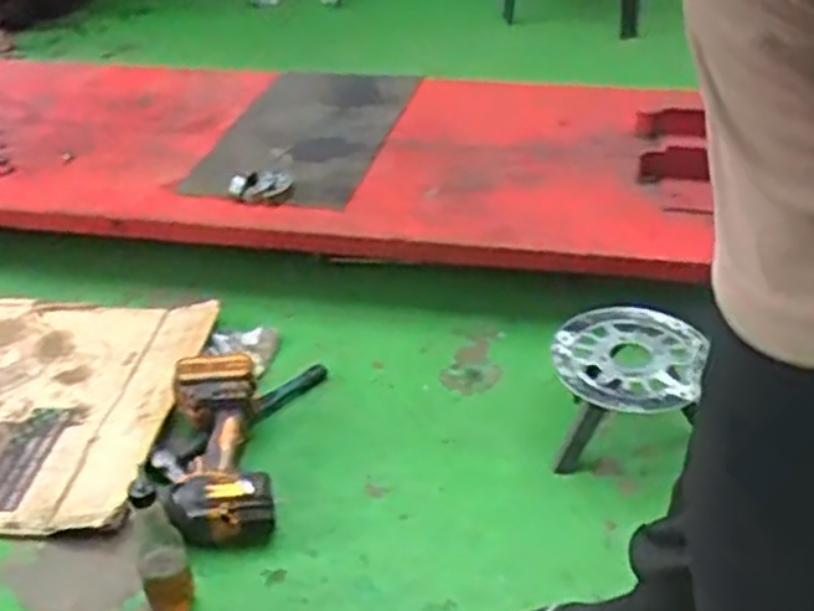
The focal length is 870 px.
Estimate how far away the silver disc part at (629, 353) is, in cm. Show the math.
Edges: (551, 359), (707, 359)
Actual size ~ 21.2 cm
Size in the image = 707 - 551 = 156 px
Depth = focal length * actual size / size in the image = 870 * 21.2 / 156 = 118.2 cm
